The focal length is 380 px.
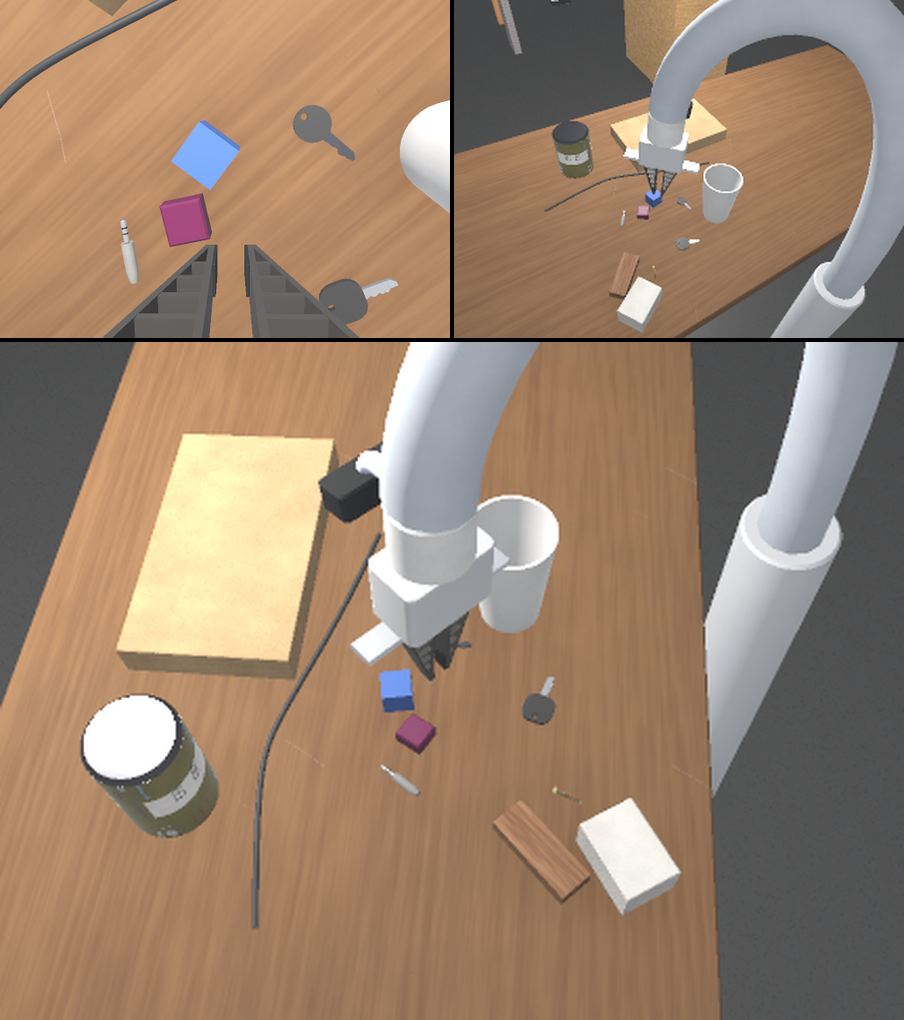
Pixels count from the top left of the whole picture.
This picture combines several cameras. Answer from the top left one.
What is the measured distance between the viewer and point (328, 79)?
0.212 m

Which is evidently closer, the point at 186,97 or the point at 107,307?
the point at 186,97

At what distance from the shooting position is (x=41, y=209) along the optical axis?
0.772ft

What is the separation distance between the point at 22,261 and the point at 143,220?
8.3cm

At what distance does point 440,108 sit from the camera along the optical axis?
0.185 metres

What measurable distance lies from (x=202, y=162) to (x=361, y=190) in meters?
0.094

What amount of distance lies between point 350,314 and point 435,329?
0.052 m

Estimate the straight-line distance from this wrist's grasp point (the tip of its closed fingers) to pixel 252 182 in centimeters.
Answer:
7.7

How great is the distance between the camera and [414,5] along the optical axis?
8.00 inches

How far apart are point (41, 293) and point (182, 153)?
13.6 cm

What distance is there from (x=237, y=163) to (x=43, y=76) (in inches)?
4.83

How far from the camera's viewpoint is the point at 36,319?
9.72 inches

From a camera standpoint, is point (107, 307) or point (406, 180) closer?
point (406, 180)

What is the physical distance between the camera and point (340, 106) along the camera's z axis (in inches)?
8.41

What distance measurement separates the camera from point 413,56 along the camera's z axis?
0.679 ft

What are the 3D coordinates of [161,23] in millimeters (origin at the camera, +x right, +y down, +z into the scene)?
(-35, -80, 214)

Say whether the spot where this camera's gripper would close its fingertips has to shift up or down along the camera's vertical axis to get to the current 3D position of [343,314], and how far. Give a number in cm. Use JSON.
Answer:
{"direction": "down", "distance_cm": 5.0}

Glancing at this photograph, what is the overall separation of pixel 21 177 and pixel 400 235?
0.227 metres

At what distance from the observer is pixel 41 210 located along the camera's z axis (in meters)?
0.235

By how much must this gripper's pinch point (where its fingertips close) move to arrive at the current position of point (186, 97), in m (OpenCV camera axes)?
(-0.025, -0.077, 0.065)

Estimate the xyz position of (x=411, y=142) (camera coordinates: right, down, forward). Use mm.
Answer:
(95, -14, 195)

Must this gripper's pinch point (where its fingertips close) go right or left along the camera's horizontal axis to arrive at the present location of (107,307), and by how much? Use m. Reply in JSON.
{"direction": "left", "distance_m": 0.077}

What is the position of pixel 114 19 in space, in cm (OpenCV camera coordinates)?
(-6.2, -8.4, 21.5)

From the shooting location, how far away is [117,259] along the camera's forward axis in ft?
0.777
